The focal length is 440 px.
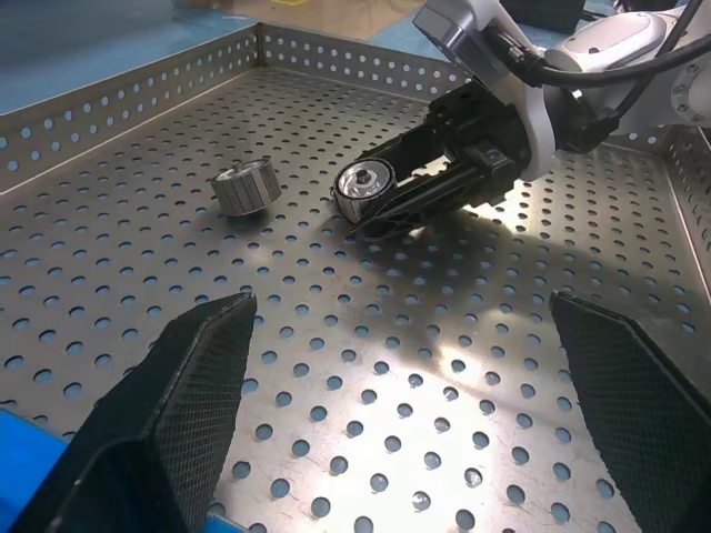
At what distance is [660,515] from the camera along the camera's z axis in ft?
0.218

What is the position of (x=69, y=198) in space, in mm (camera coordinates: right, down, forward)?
(-171, -45, 257)

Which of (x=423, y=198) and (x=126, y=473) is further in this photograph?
(x=423, y=198)

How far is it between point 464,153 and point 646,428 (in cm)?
18.3

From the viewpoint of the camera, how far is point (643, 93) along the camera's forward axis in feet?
0.750

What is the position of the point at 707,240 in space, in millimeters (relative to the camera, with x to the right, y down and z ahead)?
(205, -19, 251)

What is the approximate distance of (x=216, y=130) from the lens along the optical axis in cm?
33.6

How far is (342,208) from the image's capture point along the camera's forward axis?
0.831 ft

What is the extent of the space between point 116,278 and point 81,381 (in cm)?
6.0

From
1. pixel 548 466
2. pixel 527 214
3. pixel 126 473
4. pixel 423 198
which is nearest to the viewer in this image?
pixel 126 473

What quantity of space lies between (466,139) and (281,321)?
0.134m

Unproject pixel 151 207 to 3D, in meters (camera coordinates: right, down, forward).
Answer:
(-0.121, -0.039, 0.256)

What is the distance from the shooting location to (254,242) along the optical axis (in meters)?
0.238

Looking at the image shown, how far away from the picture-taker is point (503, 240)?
256 millimetres

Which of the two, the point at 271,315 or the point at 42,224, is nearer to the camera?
the point at 271,315

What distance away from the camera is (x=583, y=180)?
1.043ft

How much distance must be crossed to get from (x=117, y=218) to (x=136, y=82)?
14.0 centimetres

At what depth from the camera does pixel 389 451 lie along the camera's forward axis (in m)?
0.156

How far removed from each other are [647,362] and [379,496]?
103mm

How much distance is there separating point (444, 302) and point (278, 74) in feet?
1.097

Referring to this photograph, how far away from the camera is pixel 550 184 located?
1.013 ft

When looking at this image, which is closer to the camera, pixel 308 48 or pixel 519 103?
pixel 519 103

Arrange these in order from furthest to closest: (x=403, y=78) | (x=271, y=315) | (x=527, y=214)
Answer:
(x=403, y=78) → (x=527, y=214) → (x=271, y=315)
